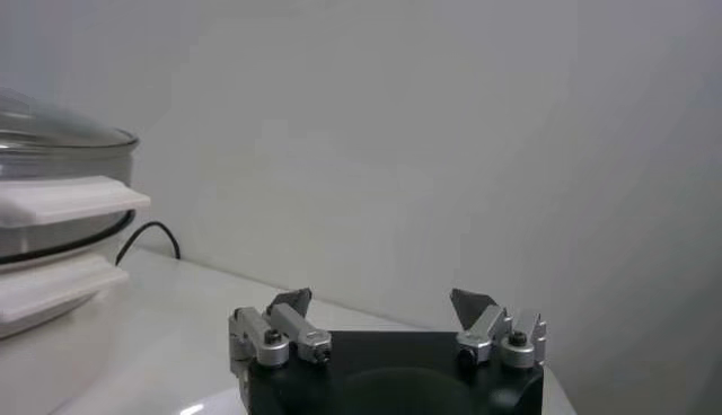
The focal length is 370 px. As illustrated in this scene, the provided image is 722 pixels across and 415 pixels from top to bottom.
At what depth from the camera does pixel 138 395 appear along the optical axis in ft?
1.117

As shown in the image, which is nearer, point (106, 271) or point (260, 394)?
point (260, 394)

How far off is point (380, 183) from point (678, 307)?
450 millimetres

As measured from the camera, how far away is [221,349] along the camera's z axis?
42.9 cm

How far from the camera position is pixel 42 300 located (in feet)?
0.741

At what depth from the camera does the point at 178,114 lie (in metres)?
0.593

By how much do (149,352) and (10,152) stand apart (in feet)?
0.868

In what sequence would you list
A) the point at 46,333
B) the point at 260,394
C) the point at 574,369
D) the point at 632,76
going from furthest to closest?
the point at 574,369, the point at 632,76, the point at 46,333, the point at 260,394

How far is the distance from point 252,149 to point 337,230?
0.607 feet

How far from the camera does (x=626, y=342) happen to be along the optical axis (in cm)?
53.0

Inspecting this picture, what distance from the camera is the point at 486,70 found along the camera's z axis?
496 mm

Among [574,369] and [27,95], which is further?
[27,95]

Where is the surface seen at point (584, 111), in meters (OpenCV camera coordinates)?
(0.290, -0.130, 0.485)

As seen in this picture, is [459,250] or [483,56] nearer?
[483,56]

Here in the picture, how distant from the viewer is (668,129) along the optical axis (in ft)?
1.548

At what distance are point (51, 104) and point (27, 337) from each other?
559 mm

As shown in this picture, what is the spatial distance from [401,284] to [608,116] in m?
0.367

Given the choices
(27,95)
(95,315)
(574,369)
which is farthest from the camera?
(27,95)

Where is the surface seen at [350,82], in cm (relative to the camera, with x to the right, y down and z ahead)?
(-2.2, -18.2, 53.3)

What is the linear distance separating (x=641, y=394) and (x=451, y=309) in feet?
0.986

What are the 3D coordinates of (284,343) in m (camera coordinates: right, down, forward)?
(-0.031, 0.052, 0.142)

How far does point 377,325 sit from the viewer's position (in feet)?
1.834

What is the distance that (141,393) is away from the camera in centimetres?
34.4
